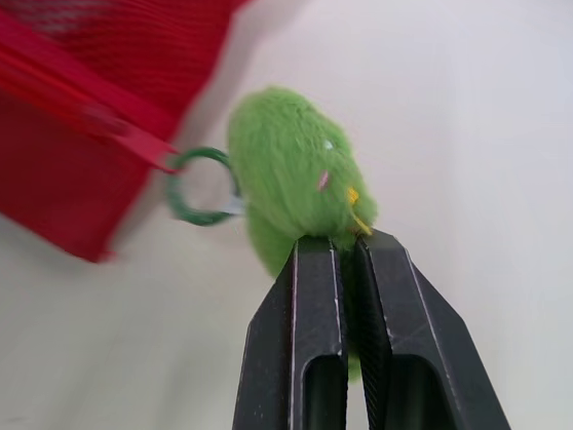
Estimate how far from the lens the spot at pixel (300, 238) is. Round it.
It's roughly 3 inches from the lens.
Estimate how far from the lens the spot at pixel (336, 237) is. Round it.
It's roughly 3 inches from the lens.
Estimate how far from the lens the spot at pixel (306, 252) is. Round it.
It's roughly 3 inches from the lens.
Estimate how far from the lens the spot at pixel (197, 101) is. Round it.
It's roughly 6 inches from the lens.
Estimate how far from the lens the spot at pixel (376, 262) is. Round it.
It's roughly 3 inches from the lens.
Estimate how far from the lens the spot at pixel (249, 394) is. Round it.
It's roughly 2 inches from the lens.
